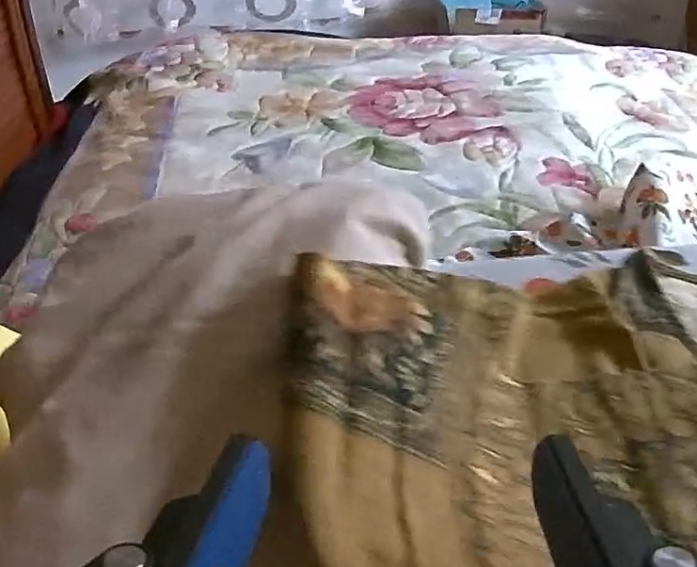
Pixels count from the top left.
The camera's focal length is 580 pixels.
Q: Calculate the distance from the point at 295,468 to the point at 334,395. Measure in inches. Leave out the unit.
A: 1
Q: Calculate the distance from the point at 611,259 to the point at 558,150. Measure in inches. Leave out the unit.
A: 26
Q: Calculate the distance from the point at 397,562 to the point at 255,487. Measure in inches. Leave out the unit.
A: 2
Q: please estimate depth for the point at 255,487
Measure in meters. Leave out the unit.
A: 0.11
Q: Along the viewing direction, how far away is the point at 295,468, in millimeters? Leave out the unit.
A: 131
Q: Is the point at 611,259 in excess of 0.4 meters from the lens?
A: No
